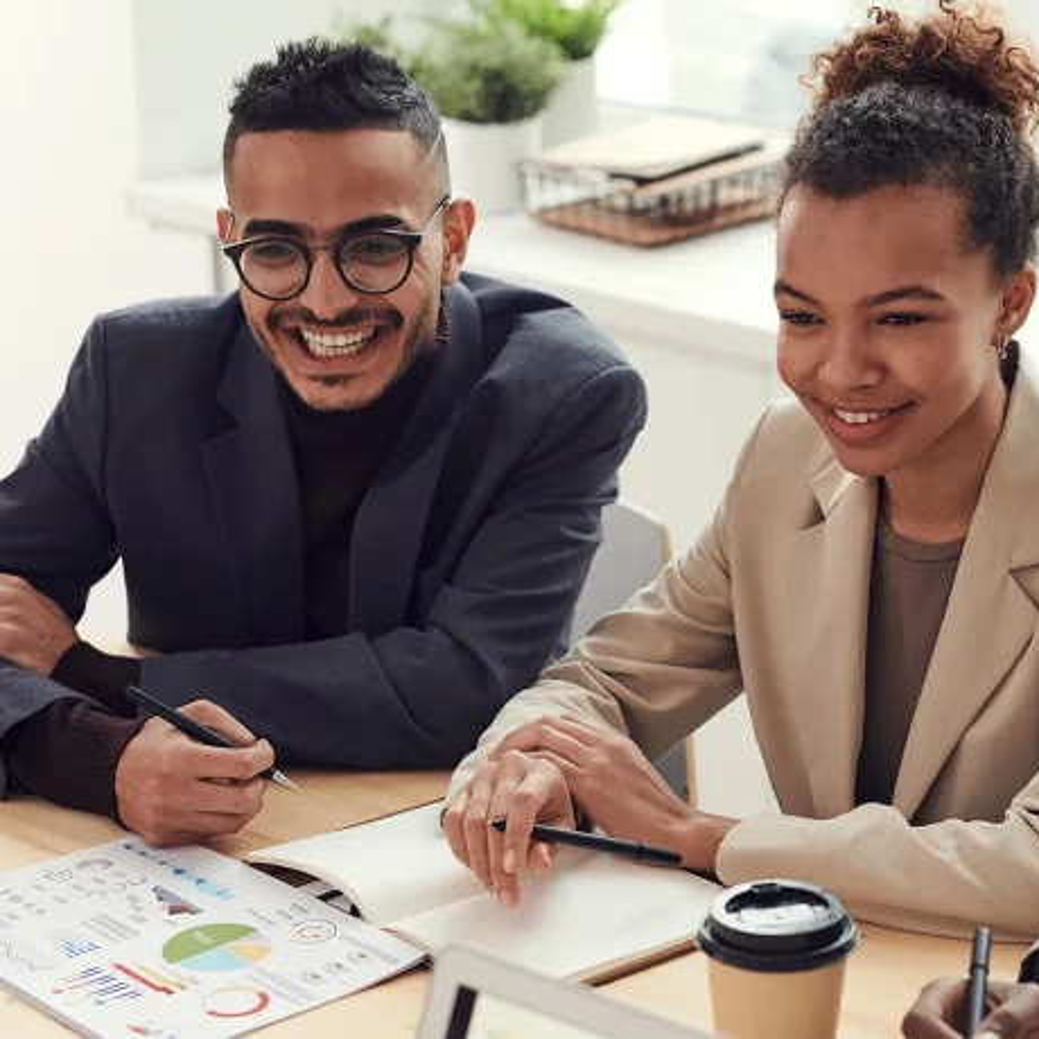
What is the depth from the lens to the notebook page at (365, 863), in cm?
183.3
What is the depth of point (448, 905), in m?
1.774
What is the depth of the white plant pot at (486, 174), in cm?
361.1
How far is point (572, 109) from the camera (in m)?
3.725
